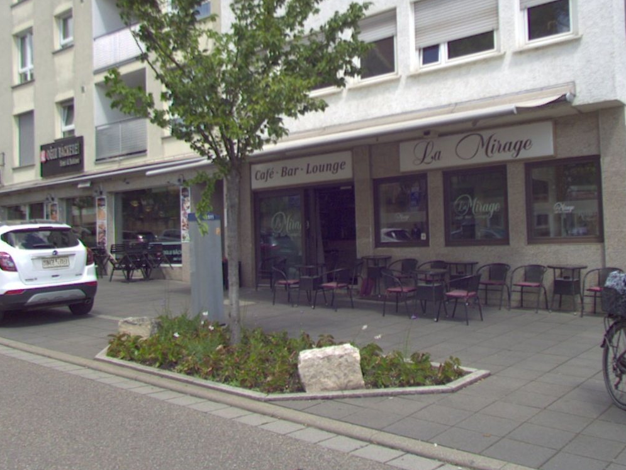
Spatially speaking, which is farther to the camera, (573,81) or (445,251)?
(445,251)

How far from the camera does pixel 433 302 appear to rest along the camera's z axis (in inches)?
415

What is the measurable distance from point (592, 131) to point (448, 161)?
250 cm

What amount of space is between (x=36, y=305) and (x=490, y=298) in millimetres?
7590

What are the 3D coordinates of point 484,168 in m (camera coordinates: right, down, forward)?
(3.08, -1.16, 11.25)

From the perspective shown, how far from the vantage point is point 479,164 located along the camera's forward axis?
11293 millimetres

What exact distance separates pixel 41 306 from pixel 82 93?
10354 millimetres

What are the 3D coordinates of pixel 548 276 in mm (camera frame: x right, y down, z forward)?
(3910, 674, 10454)

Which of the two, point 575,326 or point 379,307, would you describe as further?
point 379,307

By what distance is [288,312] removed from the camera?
10.3m

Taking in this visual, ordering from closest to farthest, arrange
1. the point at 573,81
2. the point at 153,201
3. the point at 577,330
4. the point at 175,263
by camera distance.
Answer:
the point at 577,330 → the point at 573,81 → the point at 175,263 → the point at 153,201

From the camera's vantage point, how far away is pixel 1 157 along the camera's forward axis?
22.0m

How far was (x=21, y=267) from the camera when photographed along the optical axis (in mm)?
9655

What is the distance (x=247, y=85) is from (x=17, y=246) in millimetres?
5143

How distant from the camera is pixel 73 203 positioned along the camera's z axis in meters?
20.3

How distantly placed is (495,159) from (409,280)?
2772 millimetres

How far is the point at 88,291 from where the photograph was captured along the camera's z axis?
1029cm

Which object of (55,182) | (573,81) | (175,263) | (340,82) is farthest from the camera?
(55,182)

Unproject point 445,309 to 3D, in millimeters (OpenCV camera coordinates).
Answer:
(2198, 1191, 10442)

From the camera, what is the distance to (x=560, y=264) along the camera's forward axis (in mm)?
10284

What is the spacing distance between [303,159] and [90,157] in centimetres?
815

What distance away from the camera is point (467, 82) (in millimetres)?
10762

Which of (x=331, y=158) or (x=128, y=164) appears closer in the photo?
(x=331, y=158)
